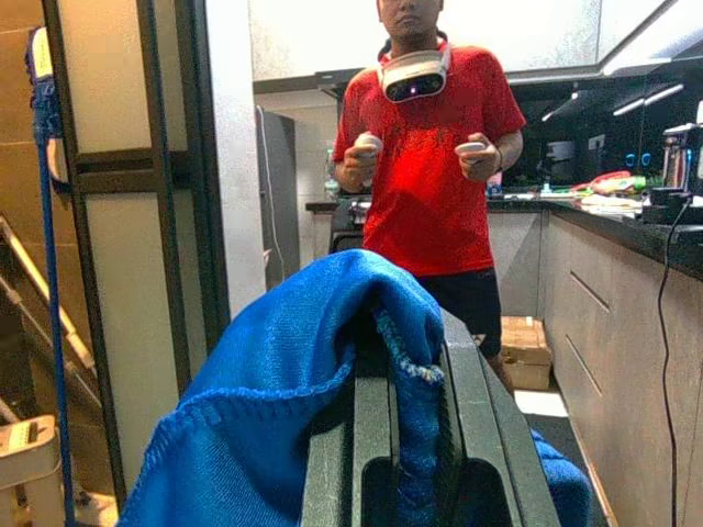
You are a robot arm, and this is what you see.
The picture puts the spot at pixel (53,463) at a depth of 43.2 in.
The distance from the camera to the spot at pixel (223,404) is 3.1 in.
In this image, the depth of the person @ (433,187) is roughly 42.9 in.
In the comparison between the spot at pixel (74,153) and the spot at pixel (159,438), the closer to the camera is the spot at pixel (159,438).
Measured from the camera, the spot at pixel (347,377) is 3.1 in away.
From the viewpoint of this photo, the spot at pixel (415,321) is 3.1 in away.
The segment joining the spot at pixel (53,463) and the person @ (433,187) has a length of 46.0 in.
